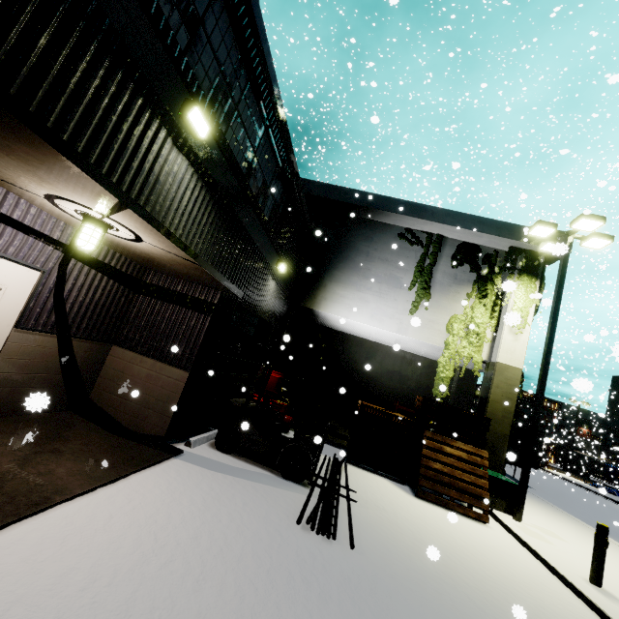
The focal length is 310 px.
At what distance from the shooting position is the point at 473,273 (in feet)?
44.7

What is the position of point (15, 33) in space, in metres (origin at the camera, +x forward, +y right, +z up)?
(2.48, -2.35, 2.21)

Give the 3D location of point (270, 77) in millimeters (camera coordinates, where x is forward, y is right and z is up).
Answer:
(6176, -782, 4622)

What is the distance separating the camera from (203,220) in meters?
5.60

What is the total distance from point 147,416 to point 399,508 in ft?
20.5

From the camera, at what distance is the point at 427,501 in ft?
28.8

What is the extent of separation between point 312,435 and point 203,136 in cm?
637

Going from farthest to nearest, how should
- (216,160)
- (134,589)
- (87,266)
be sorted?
(87,266), (216,160), (134,589)

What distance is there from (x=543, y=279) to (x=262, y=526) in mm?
13854

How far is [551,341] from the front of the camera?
10.3 meters

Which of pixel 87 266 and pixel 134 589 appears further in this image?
pixel 87 266

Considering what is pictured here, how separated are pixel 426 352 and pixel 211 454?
1186 cm

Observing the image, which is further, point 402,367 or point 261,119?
point 402,367

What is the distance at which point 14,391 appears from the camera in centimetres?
527

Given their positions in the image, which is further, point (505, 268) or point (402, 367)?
point (402, 367)

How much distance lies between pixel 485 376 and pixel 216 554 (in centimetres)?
1240

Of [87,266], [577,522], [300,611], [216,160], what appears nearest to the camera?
[300,611]

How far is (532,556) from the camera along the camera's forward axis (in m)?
7.25

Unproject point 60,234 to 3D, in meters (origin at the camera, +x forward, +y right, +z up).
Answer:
(5.24, -4.22, 1.27)

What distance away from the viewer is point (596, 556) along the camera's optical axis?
6457 millimetres

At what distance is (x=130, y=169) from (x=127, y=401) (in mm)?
5017

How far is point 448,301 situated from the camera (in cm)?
1348

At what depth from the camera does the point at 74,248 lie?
5555 mm
